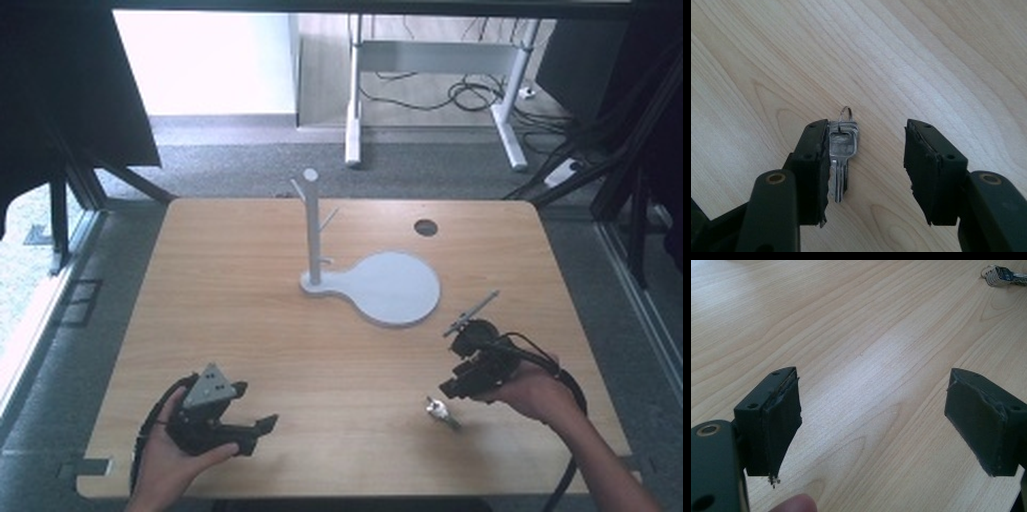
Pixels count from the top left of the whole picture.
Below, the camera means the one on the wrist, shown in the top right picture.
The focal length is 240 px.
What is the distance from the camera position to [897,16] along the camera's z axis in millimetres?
175

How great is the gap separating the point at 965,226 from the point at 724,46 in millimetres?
199

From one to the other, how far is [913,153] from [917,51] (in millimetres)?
102

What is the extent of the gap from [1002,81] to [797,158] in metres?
0.160

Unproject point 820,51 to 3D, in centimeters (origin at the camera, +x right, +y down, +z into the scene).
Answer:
(-2.9, -5.6, 17.7)

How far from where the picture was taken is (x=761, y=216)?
0.055m

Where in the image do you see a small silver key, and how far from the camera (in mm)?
[841, 155], 167 mm

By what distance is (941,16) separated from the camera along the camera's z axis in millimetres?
173

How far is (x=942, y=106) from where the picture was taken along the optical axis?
17.2 centimetres

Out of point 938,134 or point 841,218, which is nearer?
point 938,134

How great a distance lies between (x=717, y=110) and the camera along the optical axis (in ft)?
0.592

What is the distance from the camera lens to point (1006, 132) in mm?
170

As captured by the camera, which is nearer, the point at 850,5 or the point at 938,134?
the point at 938,134

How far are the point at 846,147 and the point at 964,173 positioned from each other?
10.2 cm

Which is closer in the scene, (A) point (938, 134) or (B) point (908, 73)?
(A) point (938, 134)

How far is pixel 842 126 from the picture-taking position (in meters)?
0.169

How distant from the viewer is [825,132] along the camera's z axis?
9.8cm

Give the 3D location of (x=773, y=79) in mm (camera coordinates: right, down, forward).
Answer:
(-66, -36, 178)
